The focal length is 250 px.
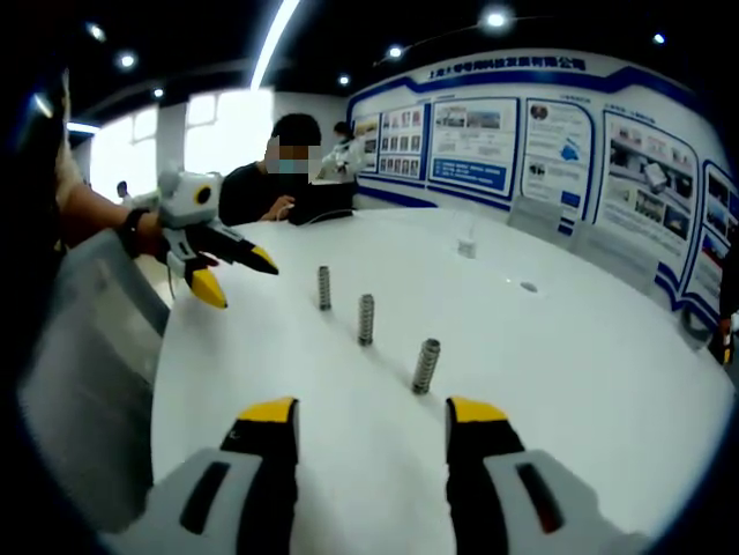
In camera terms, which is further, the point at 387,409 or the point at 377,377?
the point at 377,377

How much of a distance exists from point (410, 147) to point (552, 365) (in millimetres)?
3344

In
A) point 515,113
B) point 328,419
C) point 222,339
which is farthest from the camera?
point 515,113

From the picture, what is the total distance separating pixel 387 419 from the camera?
0.176m

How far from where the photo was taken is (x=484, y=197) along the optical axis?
7.195 ft

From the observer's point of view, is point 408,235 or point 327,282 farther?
point 408,235

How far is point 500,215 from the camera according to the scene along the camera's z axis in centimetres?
208.7

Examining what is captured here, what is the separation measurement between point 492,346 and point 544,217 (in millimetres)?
1845

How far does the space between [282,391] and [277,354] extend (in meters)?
0.050

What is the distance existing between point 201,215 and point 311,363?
219 mm

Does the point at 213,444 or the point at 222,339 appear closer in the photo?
the point at 213,444

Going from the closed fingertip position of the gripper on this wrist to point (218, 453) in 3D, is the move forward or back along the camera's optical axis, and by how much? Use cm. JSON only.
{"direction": "back", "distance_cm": 7.3}

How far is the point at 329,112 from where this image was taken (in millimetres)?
3979

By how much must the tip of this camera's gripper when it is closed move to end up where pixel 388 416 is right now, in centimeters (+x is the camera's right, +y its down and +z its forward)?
(0.9, 4.5, 5.3)

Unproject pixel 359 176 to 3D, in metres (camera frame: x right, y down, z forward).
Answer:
(-0.245, -2.029, 4.184)

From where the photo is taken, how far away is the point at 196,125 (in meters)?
2.763

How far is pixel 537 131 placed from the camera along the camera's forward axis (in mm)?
1433

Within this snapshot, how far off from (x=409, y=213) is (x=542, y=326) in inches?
28.73

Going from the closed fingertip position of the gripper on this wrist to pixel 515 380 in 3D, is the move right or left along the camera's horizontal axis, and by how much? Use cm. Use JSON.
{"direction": "right", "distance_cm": 14.5}

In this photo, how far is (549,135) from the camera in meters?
1.355

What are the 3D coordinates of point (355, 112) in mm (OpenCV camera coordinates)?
(-348, -3378, 3869)

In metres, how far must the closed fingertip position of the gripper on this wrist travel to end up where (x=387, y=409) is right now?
0.072

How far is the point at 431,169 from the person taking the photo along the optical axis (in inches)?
106.92

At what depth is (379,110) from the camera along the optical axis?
324.3cm

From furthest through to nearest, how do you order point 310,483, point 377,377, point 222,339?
point 222,339 > point 377,377 > point 310,483

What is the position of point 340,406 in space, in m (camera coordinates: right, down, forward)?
(-0.027, 0.100, 0.184)

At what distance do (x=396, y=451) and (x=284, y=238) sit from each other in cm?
54.1
